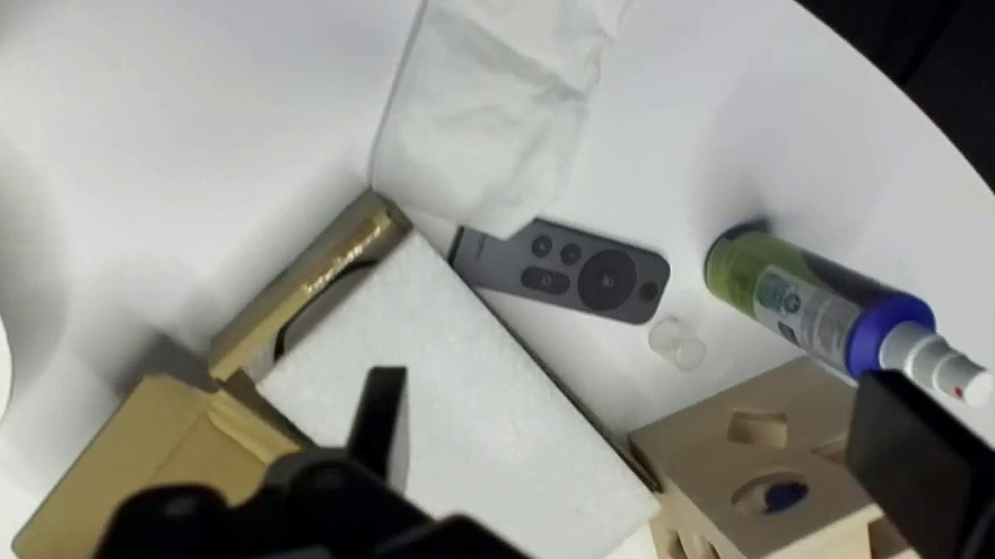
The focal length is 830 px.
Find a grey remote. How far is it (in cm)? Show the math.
Location: (561, 267)
Edges: (551, 303), (568, 228)
Size in the image = √((568 − 551)² + (303 − 228)²) = 77 px
Real size ≈ 4.6 cm
Depth = focal length × real size / size in the image = 830 × 4.6 / 77 = 49.6 cm
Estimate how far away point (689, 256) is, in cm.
52.4
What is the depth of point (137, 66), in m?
0.40
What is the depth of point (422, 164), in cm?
44.8
